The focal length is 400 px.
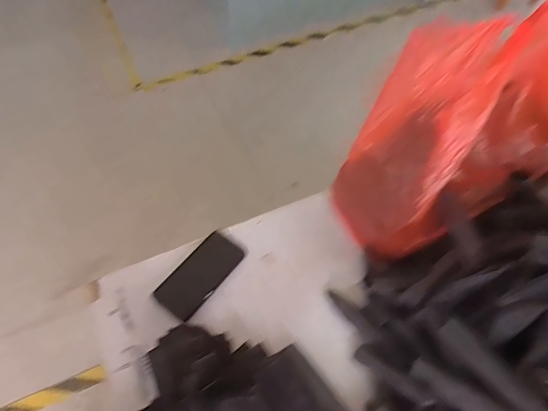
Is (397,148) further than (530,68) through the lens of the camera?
Yes

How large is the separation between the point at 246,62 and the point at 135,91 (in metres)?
0.681

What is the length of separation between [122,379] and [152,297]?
0.855m

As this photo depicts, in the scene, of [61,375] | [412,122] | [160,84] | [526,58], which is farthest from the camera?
[160,84]

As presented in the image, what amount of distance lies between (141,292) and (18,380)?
0.980 metres

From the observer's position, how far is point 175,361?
0.540 meters

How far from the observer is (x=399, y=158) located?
2.023ft

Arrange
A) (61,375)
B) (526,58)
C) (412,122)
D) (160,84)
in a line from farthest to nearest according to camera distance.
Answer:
1. (160,84)
2. (61,375)
3. (412,122)
4. (526,58)

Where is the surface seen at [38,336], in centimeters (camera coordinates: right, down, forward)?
(-81.2, 45.3, 139.0)

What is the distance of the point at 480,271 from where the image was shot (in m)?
0.553

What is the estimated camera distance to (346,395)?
591mm

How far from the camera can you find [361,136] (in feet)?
2.110

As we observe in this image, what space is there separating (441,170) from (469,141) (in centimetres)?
5.0

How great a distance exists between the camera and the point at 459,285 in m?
0.562

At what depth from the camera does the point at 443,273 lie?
23.08 inches

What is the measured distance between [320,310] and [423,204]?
24.8 cm

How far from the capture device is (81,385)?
4.410 feet

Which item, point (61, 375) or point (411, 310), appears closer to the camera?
point (411, 310)

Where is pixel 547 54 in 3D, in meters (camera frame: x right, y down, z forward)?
(0.337, -0.185, 0.496)

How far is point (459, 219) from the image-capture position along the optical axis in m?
0.636

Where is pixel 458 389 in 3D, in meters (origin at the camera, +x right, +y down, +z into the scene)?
(0.226, 0.226, 0.495)

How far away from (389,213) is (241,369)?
1.066 feet

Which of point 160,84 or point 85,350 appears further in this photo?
point 160,84
